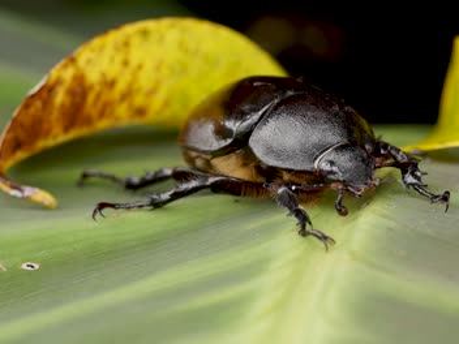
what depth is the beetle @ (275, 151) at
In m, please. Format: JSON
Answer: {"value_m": 0.233}
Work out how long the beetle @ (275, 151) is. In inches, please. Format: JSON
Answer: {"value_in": 2.3}
